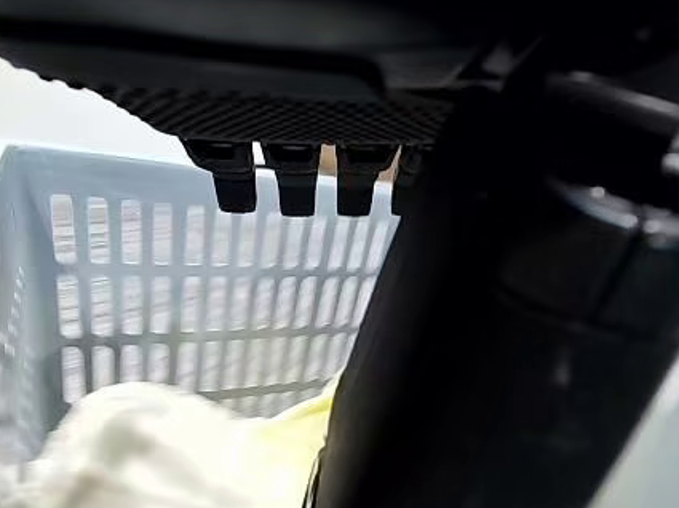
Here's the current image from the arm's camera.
The surface at (35,152) has a depth from the camera of 21.6 cm.
From the viewpoint of this photo, the surface at (171,206) is 24.9 cm away.
The surface at (401,270) appears at a camera distance of 6.4 cm.
